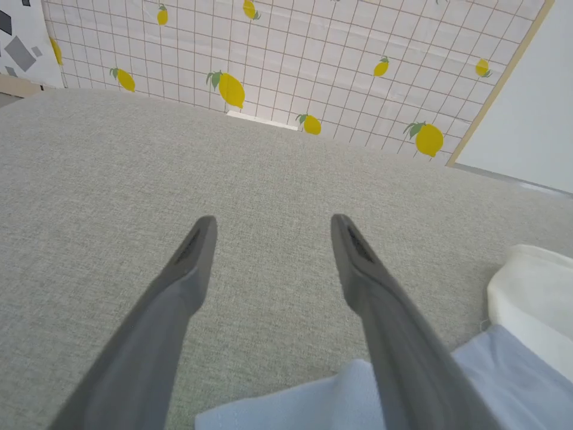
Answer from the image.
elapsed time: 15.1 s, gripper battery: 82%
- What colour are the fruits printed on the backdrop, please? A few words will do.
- Bright yellow
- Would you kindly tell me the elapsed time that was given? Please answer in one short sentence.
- The elapsed time is 15.1 s.
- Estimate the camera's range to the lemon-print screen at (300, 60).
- Measured from the camera, the lemon-print screen at (300, 60) is 0.771 m away.
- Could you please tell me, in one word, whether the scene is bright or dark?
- Bright
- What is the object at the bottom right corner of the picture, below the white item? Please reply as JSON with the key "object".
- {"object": "cloth"}
